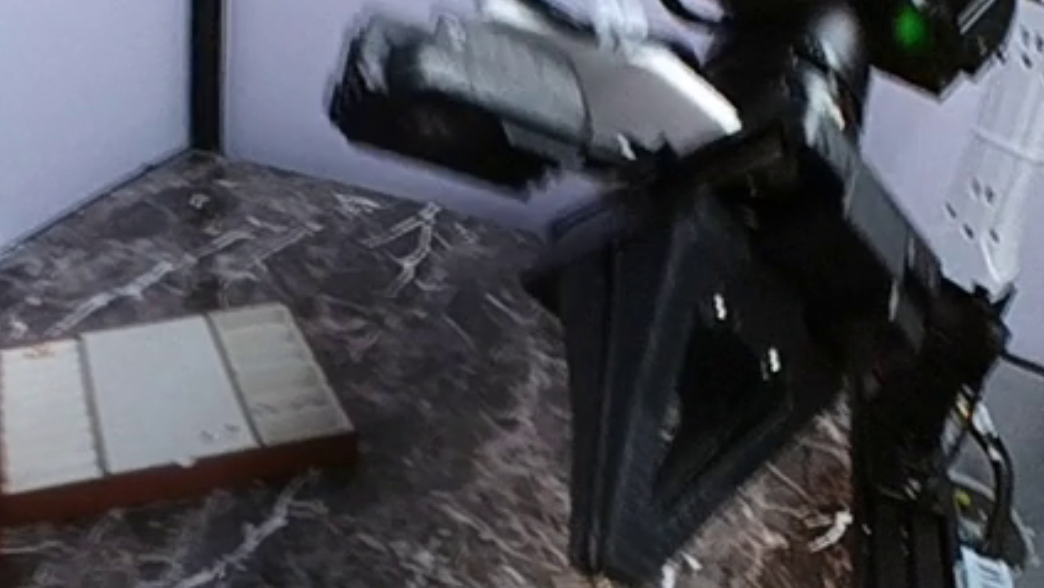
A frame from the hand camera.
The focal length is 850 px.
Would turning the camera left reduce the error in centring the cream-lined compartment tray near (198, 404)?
Yes

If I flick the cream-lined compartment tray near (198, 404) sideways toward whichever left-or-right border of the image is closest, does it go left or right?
Left

